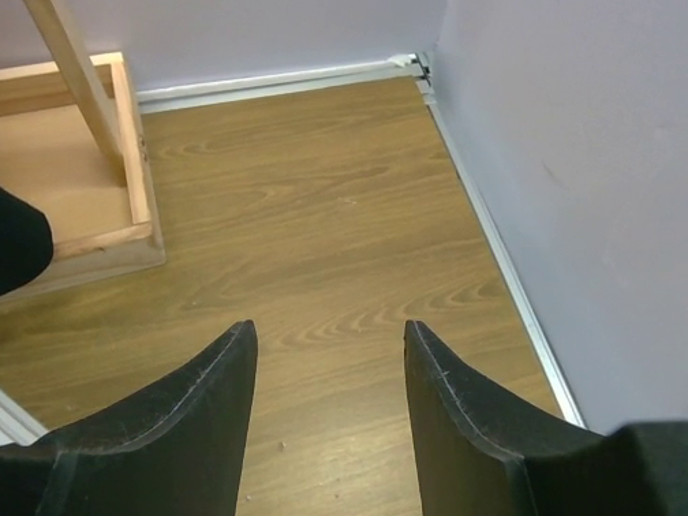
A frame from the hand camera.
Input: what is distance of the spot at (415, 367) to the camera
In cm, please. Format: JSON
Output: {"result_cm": 12.4}
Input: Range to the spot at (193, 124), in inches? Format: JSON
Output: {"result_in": 23.5}
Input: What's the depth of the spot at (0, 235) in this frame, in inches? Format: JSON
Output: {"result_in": 14.4}
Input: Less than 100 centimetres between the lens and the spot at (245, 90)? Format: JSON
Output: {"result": true}
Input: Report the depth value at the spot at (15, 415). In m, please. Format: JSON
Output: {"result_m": 0.426}
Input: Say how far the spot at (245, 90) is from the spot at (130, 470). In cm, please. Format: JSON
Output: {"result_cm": 61.1}
